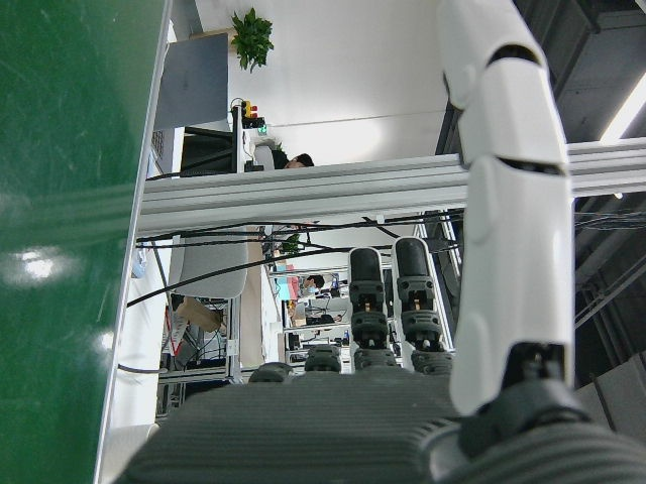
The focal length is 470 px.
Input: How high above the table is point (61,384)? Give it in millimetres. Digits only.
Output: 0
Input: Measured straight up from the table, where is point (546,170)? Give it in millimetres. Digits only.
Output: 183
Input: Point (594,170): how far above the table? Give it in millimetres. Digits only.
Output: 467
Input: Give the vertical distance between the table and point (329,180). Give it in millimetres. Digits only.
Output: 167
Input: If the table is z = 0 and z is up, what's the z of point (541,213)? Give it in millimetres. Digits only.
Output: 178
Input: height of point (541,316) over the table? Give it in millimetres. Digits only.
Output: 165
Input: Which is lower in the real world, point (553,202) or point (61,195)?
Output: point (61,195)
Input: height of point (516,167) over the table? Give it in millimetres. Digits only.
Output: 176
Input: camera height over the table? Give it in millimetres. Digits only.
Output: 116
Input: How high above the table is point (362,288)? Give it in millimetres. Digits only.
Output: 156
